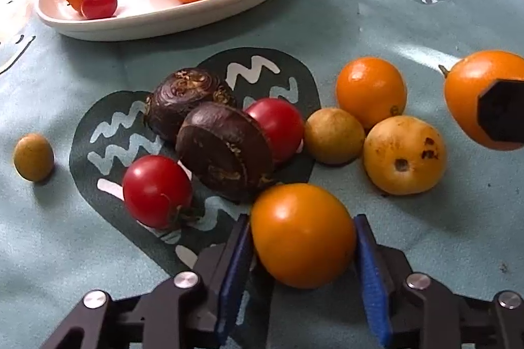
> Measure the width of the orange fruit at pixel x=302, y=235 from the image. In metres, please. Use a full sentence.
The width of the orange fruit at pixel x=302, y=235 is 0.036 metres.
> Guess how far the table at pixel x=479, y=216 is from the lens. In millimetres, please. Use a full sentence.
In this image, the depth of the table at pixel x=479, y=216 is roughly 137 millimetres.
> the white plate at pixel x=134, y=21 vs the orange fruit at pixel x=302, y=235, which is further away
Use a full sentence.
Depth comparison of the white plate at pixel x=134, y=21 and the orange fruit at pixel x=302, y=235: the farther is the white plate.
